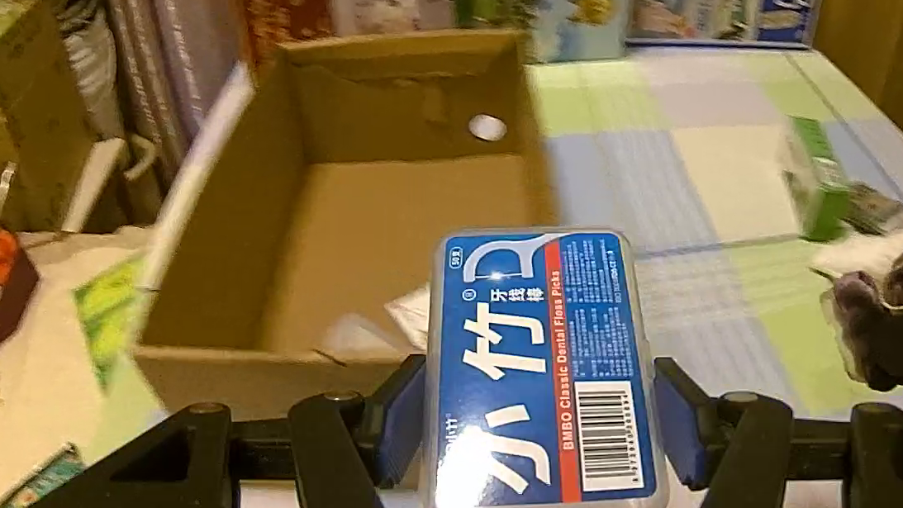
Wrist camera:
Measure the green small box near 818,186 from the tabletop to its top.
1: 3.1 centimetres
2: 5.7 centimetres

2

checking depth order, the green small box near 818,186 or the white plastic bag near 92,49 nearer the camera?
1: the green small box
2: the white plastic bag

1

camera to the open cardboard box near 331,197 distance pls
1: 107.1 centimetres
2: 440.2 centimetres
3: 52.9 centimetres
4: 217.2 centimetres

3

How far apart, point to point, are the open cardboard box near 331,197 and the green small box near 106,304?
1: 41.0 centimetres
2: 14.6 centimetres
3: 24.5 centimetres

1

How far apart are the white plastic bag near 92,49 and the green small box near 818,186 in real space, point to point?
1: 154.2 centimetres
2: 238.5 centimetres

1

